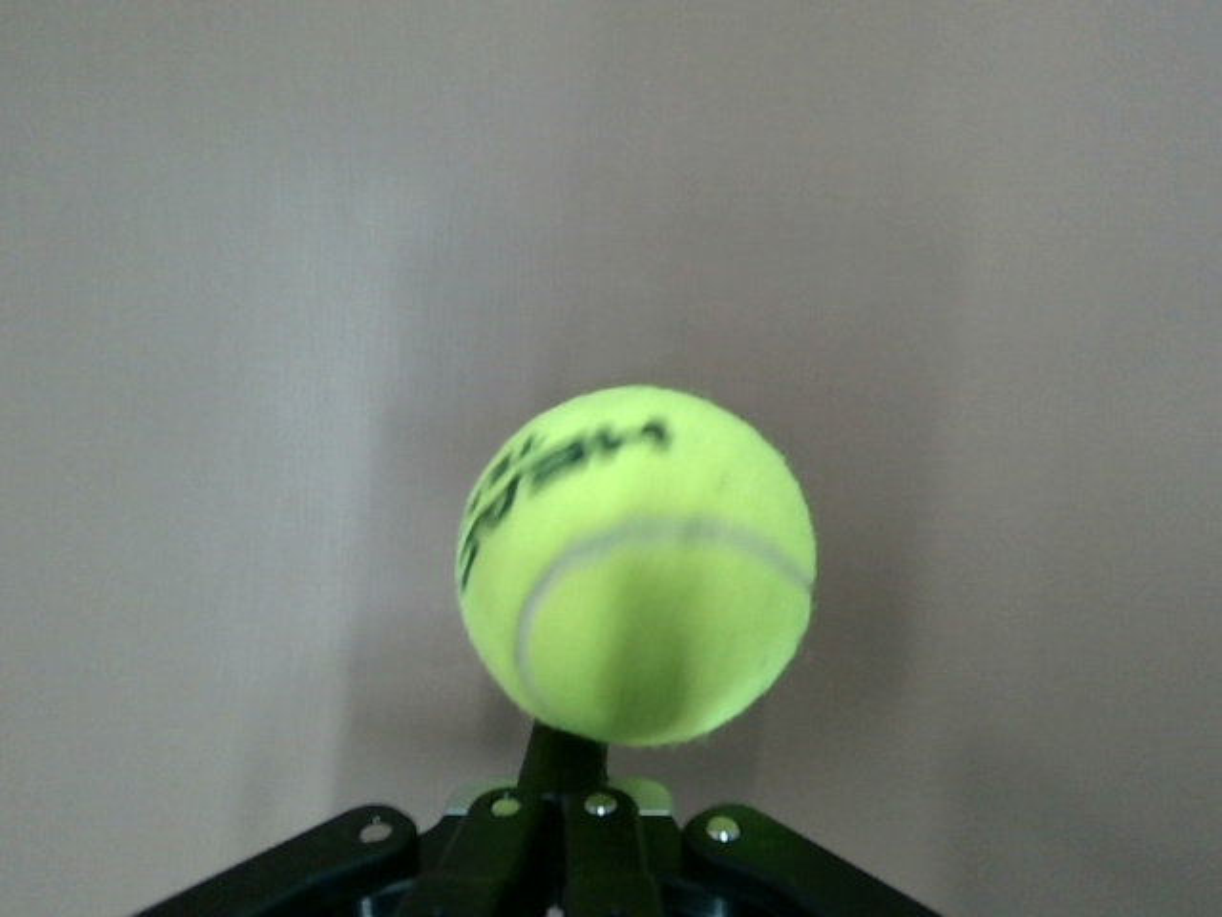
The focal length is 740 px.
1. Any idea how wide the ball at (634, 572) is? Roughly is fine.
Probably around 6 centimeters.
